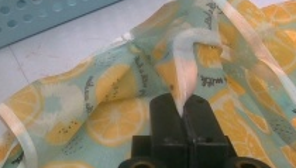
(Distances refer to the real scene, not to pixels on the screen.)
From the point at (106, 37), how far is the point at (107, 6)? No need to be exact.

Close to 47mm.

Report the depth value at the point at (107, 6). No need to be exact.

About 329mm from the camera.

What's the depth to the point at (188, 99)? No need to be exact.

Somewhere near 117mm.

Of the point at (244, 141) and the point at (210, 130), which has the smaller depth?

That would be the point at (210, 130).

